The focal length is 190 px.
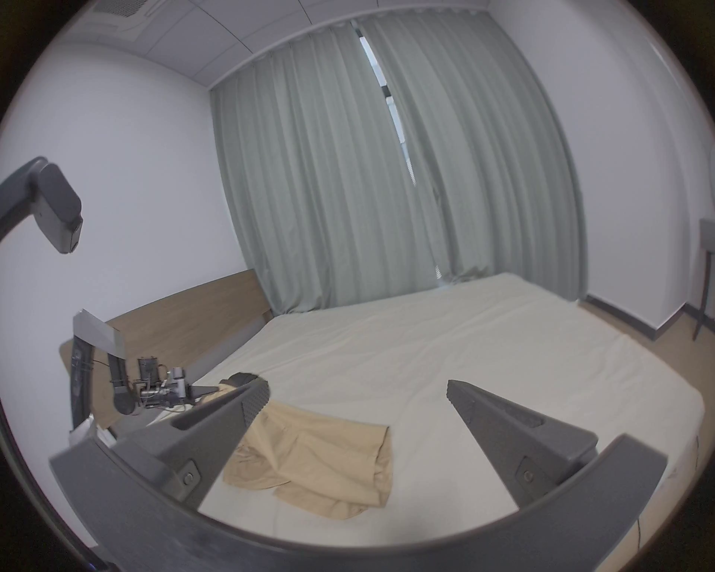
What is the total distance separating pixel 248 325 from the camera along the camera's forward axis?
54.86 inches

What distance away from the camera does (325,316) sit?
138.1 cm

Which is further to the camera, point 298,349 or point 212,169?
point 212,169

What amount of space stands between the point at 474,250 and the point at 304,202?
127.8 cm

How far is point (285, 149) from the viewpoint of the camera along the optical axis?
1.26 meters

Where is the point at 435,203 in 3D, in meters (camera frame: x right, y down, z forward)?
(0.526, -0.557, 1.190)

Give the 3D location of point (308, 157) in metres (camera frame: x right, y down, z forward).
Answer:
(-0.361, -0.969, 1.264)

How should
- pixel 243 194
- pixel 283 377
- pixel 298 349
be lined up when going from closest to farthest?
pixel 283 377
pixel 298 349
pixel 243 194

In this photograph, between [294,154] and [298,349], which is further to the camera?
[294,154]

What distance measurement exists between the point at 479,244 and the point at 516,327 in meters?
0.76

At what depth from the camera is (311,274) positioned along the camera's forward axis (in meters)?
1.49

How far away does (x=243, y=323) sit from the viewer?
1.32m

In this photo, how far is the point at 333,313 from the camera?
4.624ft

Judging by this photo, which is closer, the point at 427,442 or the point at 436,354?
the point at 427,442

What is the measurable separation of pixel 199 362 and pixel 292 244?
1058mm

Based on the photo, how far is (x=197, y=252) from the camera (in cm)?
112.9

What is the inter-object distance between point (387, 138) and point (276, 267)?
131.4 centimetres

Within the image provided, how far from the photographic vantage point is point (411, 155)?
1.14 m

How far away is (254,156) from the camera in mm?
1313

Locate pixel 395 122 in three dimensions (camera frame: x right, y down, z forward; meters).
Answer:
(0.269, -1.154, 1.096)

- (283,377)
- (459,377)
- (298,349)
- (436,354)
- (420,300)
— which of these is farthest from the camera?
(420,300)

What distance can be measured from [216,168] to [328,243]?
1.29 metres

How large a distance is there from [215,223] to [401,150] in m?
1.53
